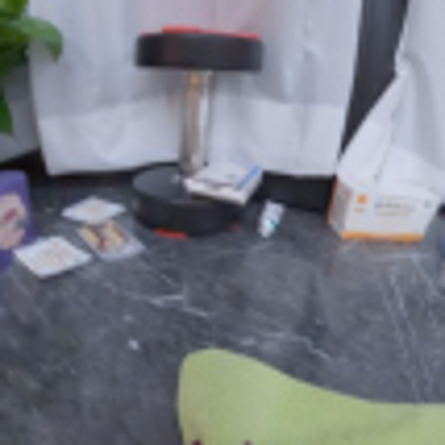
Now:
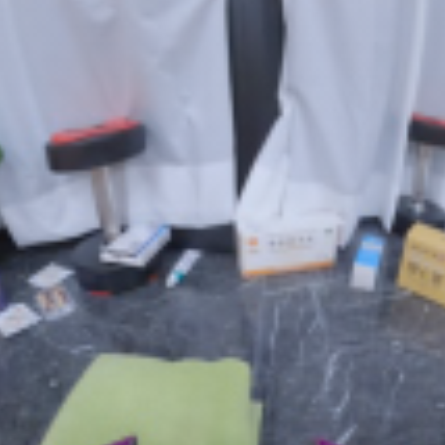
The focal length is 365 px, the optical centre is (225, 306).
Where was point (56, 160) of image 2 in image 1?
[153, 53]
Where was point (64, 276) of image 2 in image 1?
[113, 212]
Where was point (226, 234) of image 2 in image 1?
[323, 189]
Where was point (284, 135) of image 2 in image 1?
[397, 97]
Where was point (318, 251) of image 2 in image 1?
[413, 223]
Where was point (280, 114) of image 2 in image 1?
[396, 76]
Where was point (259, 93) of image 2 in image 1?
[379, 51]
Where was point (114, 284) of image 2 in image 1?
[189, 226]
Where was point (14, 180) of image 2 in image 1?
[69, 85]
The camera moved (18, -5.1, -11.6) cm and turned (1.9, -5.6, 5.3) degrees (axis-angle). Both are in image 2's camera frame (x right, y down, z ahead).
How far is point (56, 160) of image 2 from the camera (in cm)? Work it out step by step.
In image 1: (153, 53)
Lens distortion: too large to triangulate
Depth by eye ≈ 46.4 cm
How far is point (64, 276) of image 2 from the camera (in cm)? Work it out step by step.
In image 1: (113, 212)
Lens distortion: too large to triangulate
Depth by eye ≈ 64.1 cm
